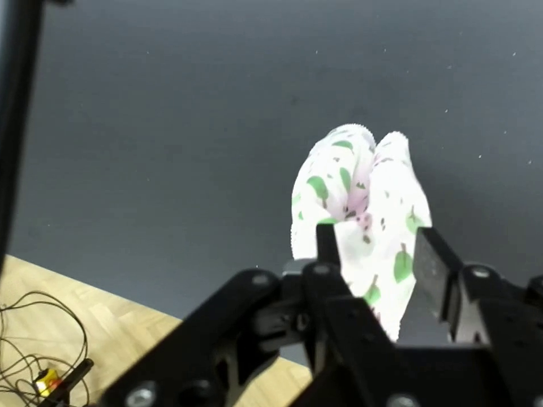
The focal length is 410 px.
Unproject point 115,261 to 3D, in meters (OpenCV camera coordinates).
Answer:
(-0.211, 0.079, 0.583)

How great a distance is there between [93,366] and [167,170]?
68.20 inches

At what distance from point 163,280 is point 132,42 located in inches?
11.79

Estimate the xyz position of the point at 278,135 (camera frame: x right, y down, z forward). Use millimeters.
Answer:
(8, -72, 446)

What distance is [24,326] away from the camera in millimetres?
1936

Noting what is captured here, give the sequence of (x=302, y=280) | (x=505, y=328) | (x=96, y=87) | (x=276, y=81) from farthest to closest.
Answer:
(x=96, y=87) > (x=276, y=81) > (x=302, y=280) > (x=505, y=328)

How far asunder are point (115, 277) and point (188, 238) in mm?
141

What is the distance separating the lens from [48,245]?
0.608m

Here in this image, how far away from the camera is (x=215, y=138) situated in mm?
469

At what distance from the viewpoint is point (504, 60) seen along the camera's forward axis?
0.357 meters

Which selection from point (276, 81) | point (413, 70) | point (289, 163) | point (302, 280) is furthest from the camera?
point (289, 163)

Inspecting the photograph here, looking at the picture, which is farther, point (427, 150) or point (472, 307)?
point (427, 150)

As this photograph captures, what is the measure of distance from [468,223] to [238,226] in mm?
259

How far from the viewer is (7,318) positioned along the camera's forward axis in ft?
6.370

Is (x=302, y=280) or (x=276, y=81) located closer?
(x=302, y=280)

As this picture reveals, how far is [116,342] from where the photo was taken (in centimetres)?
181.5

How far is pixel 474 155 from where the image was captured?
1.297 feet

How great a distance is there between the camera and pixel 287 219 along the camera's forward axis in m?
0.480

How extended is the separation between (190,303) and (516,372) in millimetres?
533

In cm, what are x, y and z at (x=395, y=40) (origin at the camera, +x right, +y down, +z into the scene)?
(11.4, -15.1, 37.7)

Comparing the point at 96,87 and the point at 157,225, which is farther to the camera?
the point at 157,225

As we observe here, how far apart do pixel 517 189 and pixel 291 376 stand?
1441 mm

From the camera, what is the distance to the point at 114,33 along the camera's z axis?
45.7cm
